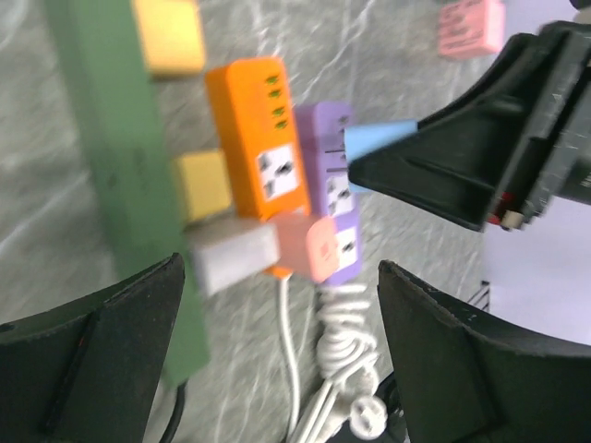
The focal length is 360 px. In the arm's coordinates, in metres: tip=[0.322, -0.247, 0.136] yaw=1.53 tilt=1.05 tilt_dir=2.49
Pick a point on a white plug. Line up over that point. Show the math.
White plug: at (367, 419)
Going straight down, the gripper lands at: (188, 245)
Gap right in the image ≈ 0.171 m
Gap up in the image ≈ -0.178 m
Image right, in the arm's axes = (cos(yaw), sin(yaw)) = (cos(1.53), sin(1.53)) = (0.041, 0.999)
Image up, in the arm's axes = (-sin(yaw), cos(yaw)) = (-0.999, 0.041)
Move = gap right * image right + gap up * image up = 0.171 * (0.041, 0.999) + (-0.178) * (-0.999, 0.041) = (0.185, 0.164) m
Goal = tip + move = (0.322, -0.247) + (0.185, 0.164) = (0.507, -0.083) m
Distance to move = sqrt(0.185^2 + 0.164^2) = 0.247 m
Lined up before the move (within 0.02 m)? 0.247 >= 0.02, so no
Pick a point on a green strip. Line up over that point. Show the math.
Green strip: at (114, 103)
Going straight down, the gripper lands at: (188, 245)
Gap right in the image ≈ -0.038 m
Gap up in the image ≈ 0.072 m
Image right, in the arm's axes = (cos(yaw), sin(yaw)) = (cos(1.53), sin(1.53)) = (0.041, 0.999)
Image up, in the arm's axes = (-sin(yaw), cos(yaw)) = (-0.999, 0.041)
Move = gap right * image right + gap up * image up = -0.038 * (0.041, 0.999) + 0.072 * (-0.999, 0.041) = (-0.073, -0.035) m
Goal = tip + move = (0.322, -0.247) + (-0.073, -0.035) = (0.249, -0.282) m
Distance to move = sqrt((-0.073)^2 + (-0.035)^2) = 0.081 m
Lined up before the move (within 0.02 m)? 0.081 >= 0.02, so no
